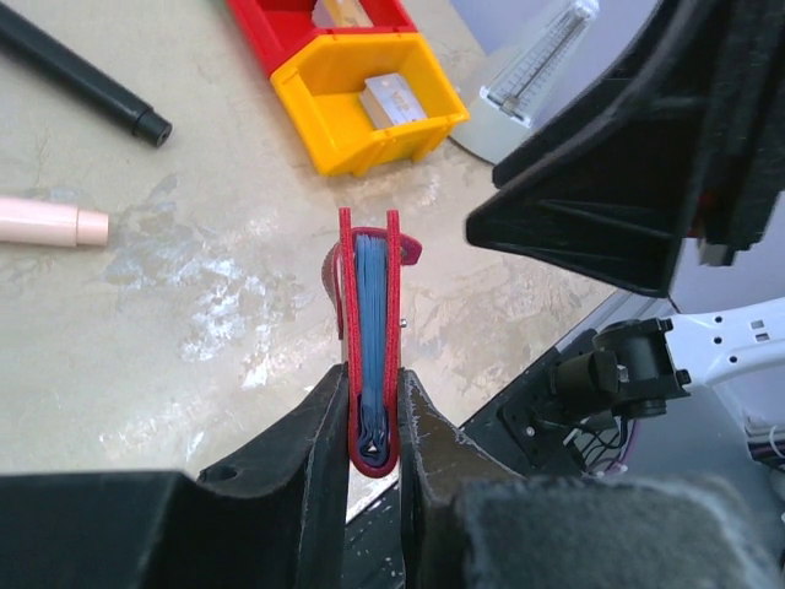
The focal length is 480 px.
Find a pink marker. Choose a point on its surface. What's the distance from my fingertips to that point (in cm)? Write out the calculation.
Where the fingertips would meet: at (373, 377), depth ≈ 14.8 cm
Pink marker: at (28, 221), depth ≈ 33.3 cm
Ahead = object depth - fingertip depth = 33.3 - 14.8 = 18.5 cm
Right of the fingertips ≈ -25.4 cm
Down from the fingertips ≈ -7.9 cm
Total distance = √(ahead² + right² + down²) = √(18.5² + (-25.4)² + (-7.9)²) = 32.4 cm
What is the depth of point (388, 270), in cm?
13.7
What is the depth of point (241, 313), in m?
0.410
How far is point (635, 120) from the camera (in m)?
0.146
